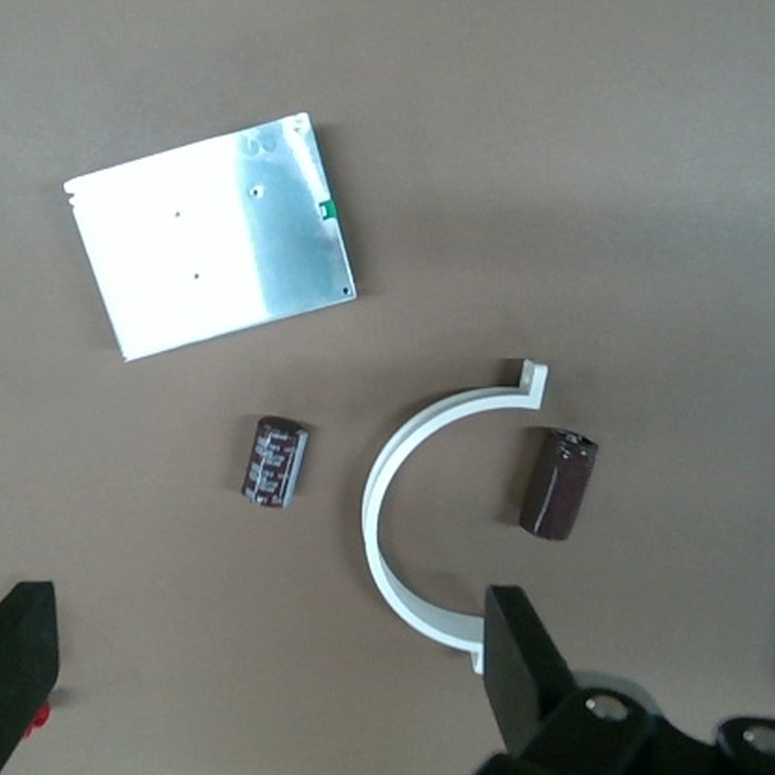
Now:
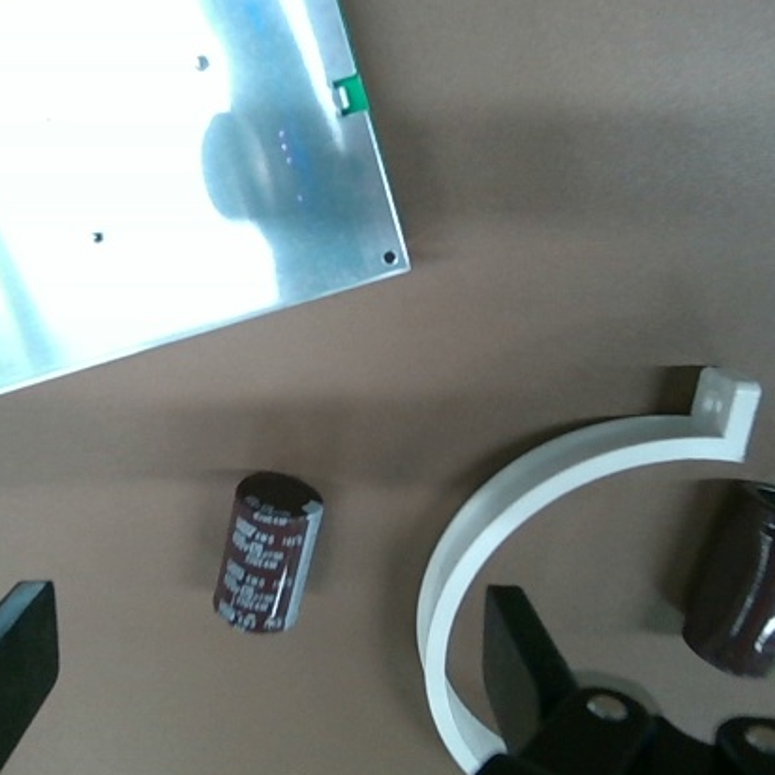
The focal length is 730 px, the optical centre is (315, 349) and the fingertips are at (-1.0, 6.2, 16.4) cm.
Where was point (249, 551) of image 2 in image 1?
[264, 456]
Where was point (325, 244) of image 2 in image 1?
[313, 283]
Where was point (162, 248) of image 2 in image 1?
[227, 283]
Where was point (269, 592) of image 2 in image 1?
[275, 480]
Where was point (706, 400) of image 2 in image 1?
[525, 377]
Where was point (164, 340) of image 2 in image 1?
[222, 332]
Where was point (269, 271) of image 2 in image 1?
[282, 297]
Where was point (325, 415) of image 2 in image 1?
[310, 381]
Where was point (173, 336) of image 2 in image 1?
[227, 331]
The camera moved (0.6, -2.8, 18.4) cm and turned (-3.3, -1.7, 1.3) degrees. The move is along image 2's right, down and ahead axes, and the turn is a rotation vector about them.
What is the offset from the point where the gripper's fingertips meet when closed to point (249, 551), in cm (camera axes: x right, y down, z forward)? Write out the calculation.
Match in image 1: (264, 456)
Lens distortion: small
Corrected for the turn = (264, 456) rotated by (3.3, 1.7, -1.3) degrees = (288, 414)
Parallax in y = 414 - 551 = -137 px
Pixels from centre = 414 - 349 = 65 px
Depth = (focal length · move down - pixels from centre · move ahead) / parallax = (730 · (-2.8) - 65 · 18.4) / (-137) = (-2044 - 1196) / (-137) = -3240 / (-137) = 23.6 cm
Right of the camera = (x - centre x) · depth / focal length = (249 - 315) · 23.6 / 730 = -2.1 cm
Down from the camera = (y - centre y) · depth / focal length = (551 - 349) · 23.6 / 730 = 6.5 cm
Offset = (right, down, depth) - fingertips = (-2.1, 6.5, 23.6) - (-1.0, 6.2, 16.4) = (-1.1, 0.3, 7.2) cm
Between the fingers? no
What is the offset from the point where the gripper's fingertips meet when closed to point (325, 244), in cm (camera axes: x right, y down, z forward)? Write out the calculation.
Match in image 1: (313, 283)
Lens distortion: small
Corrected for the turn = (313, 283) rotated by (3.3, 1.7, -1.3) degrees = (333, 240)
Parallax in x = 333 - 325 = 8 px, too small to triangulate
Depth ≈ 19.7 cm
Right of the camera = (x - centre x) · depth / focal length = (325 - 315) · 19.7 / 730 = 0.3 cm
Down from the camera = (y - centre y) · depth / focal length = (244 - 349) · 19.7 / 730 = -2.8 cm
Offset = (right, down, depth) - fingertips = (0.3, -2.8, 19.7) - (-1.0, 6.2, 16.4) = (1.3, -9.0, 3.3) cm
Between the fingers? no
